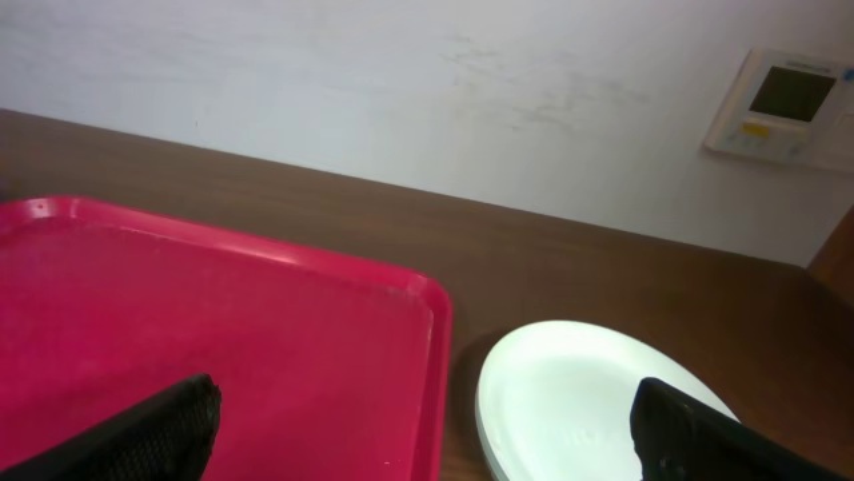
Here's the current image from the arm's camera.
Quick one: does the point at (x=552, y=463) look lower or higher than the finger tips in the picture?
In the picture, the point at (x=552, y=463) appears lower than the finger tips.
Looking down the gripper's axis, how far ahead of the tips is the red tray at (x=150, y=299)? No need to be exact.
For the fingertips to be even with the red tray at (x=150, y=299), the arm must advance 8 inches.
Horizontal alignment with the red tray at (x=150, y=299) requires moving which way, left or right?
The side of the gripper that the red tray at (x=150, y=299) is on is the left.
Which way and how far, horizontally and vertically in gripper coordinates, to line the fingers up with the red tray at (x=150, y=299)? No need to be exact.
Aligning the claw with the red tray at (x=150, y=299) in the gripper's frame takes 8 inches left and 4 inches down.
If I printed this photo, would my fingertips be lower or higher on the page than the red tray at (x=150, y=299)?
In the photo, the fingertips appear lower than the red tray at (x=150, y=299).
